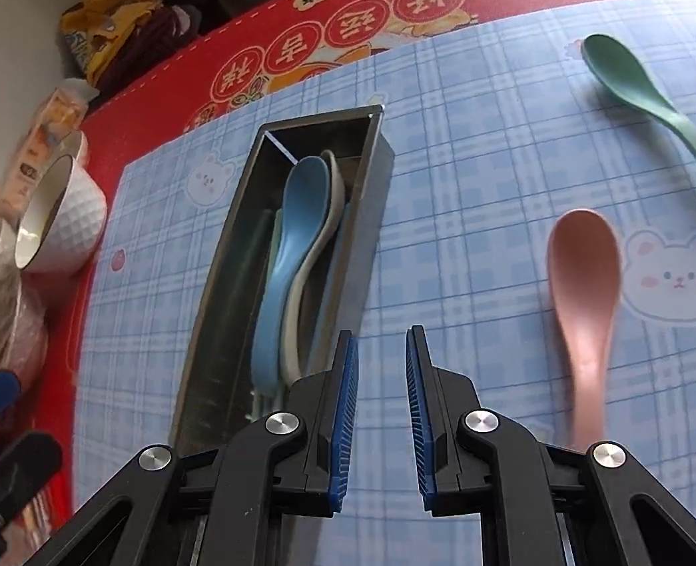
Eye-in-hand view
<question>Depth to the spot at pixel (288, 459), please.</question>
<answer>It's about 7.5 cm away.</answer>
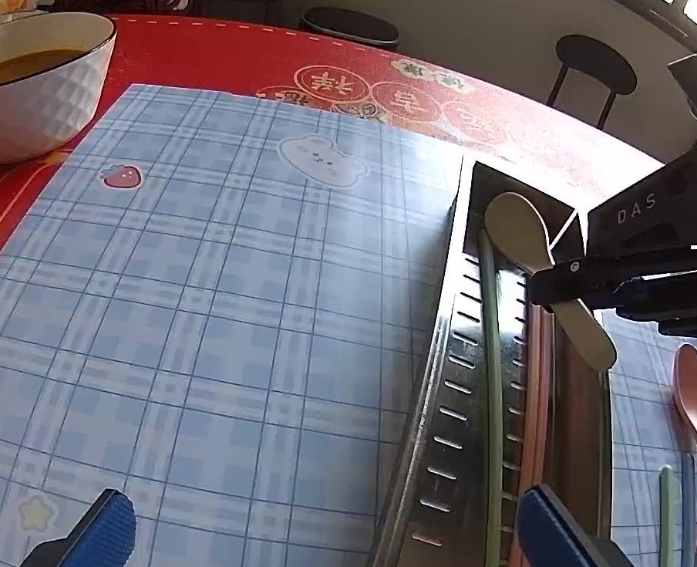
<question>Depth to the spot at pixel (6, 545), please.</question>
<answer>It's about 12.7 cm away.</answer>
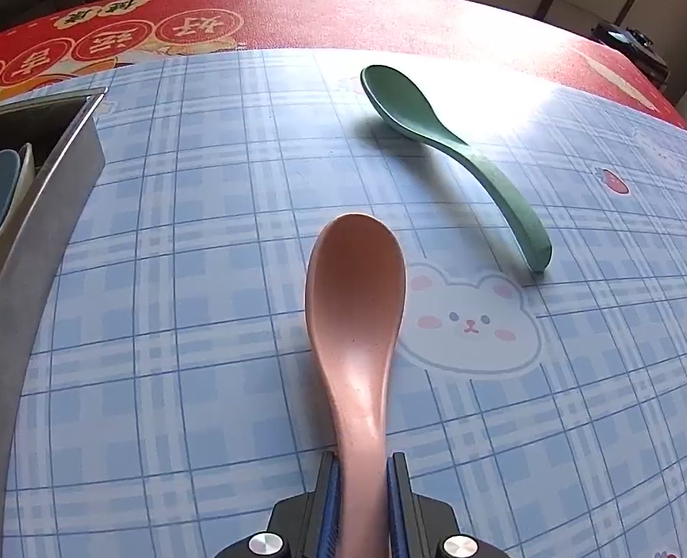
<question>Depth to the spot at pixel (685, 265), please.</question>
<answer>It's about 22.4 cm away.</answer>
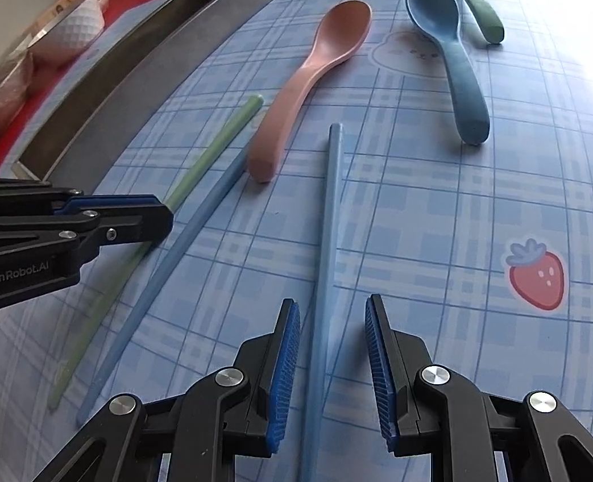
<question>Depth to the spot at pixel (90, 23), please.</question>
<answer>It's about 40.7 cm away.</answer>
